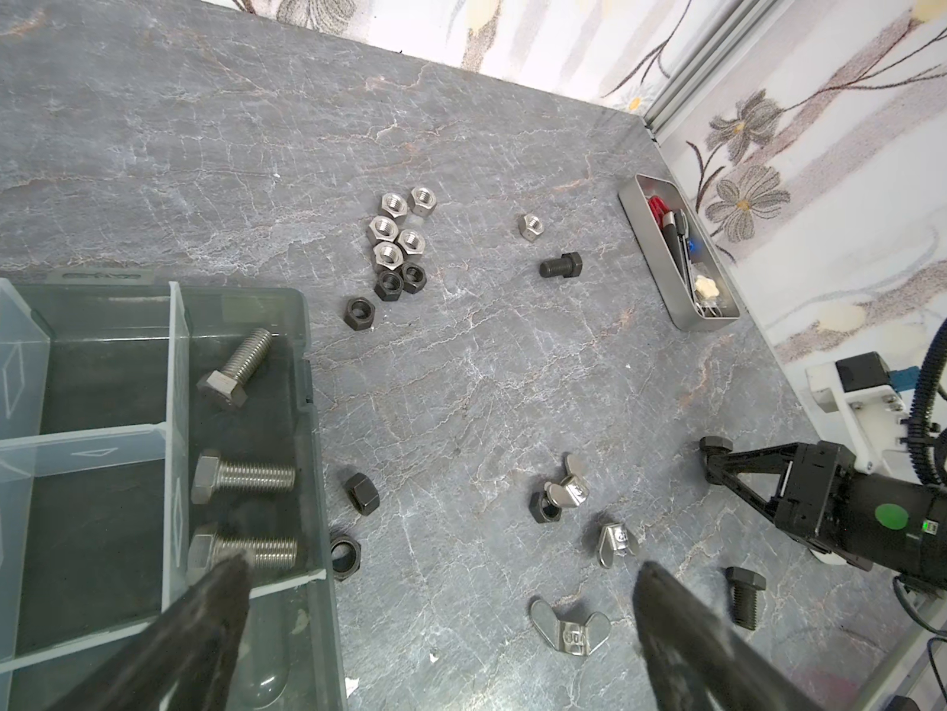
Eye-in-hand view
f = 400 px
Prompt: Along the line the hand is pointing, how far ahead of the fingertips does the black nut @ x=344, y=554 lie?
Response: The black nut @ x=344, y=554 is 9.9 cm ahead.

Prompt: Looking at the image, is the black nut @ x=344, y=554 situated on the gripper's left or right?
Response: Hmm, left.

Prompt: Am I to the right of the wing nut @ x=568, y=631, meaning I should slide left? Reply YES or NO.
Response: NO.

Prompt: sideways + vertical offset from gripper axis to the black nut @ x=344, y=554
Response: Go 5.5 cm left and 11.9 cm down.

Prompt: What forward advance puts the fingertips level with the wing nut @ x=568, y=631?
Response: It's 9.1 cm.

